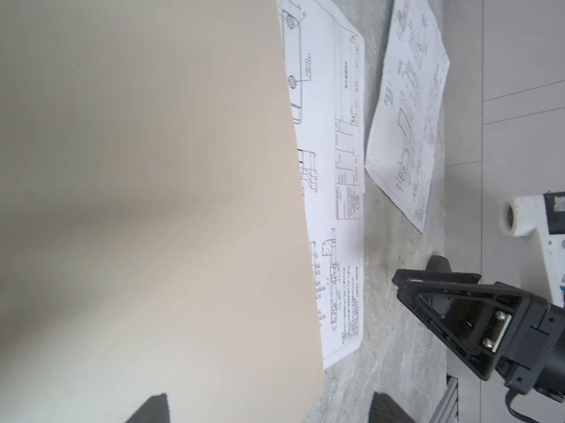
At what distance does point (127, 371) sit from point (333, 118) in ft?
0.78

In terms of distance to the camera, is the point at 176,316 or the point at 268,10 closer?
the point at 176,316

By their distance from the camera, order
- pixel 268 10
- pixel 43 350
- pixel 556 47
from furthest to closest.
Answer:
pixel 556 47 > pixel 268 10 > pixel 43 350

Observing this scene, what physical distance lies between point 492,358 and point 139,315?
0.24 m

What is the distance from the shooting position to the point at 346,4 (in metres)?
0.30

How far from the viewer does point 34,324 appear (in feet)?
0.34

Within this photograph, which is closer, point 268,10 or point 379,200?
point 268,10

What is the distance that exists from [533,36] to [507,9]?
6.3 centimetres

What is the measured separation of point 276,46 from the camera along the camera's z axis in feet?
0.71

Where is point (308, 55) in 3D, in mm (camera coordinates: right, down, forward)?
(20, -116, 247)

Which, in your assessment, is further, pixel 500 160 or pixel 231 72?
pixel 500 160

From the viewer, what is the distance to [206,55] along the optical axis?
0.17m

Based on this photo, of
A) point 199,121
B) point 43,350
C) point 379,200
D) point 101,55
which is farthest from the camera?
point 379,200

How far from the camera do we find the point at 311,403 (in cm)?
23.5

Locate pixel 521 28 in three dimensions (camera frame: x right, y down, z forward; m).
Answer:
(0.400, -0.284, 0.537)

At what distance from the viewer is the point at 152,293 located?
14.0 cm

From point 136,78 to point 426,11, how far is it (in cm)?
49.7

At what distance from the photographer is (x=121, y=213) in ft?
0.43

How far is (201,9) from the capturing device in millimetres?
170

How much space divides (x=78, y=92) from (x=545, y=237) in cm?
34.4

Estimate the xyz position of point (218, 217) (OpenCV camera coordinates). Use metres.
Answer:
(-0.039, 0.005, 0.172)

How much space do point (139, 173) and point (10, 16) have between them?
65 mm

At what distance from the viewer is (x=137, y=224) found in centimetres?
13.6
